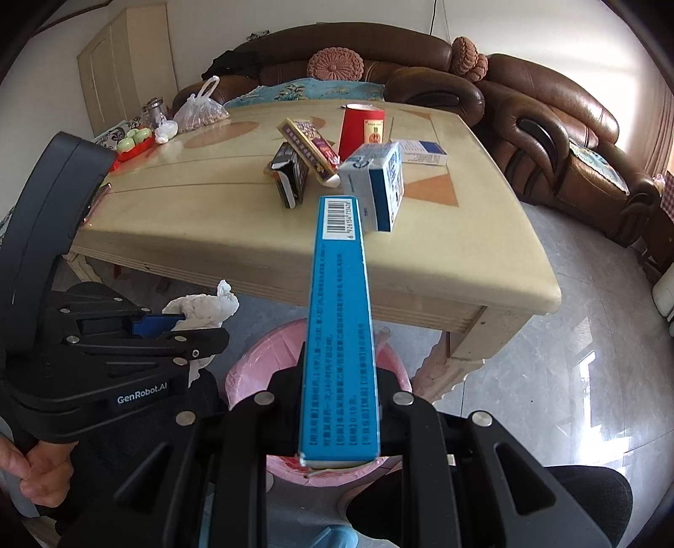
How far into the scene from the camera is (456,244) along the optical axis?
23.6 centimetres

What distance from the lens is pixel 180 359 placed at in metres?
0.100

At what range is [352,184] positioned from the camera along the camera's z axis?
20.7 cm

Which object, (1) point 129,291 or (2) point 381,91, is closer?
(1) point 129,291

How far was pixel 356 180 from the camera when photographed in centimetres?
20.3

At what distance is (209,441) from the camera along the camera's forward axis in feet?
0.199

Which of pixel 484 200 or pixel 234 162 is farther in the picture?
pixel 234 162

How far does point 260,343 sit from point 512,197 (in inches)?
17.64

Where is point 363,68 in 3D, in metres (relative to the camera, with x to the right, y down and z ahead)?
(0.192, -1.381, 1.221)

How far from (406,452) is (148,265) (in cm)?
42.2

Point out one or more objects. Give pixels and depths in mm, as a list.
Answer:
- red cup [362, 127]: 284 mm

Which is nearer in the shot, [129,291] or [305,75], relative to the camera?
[129,291]

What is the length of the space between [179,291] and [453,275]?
35.10 inches

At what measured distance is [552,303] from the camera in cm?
19.3

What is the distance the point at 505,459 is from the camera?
0.048m

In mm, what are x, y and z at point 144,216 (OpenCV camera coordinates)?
(-283, -102, 302)

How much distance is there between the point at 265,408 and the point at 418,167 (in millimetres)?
382

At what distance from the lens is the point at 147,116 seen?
620 mm
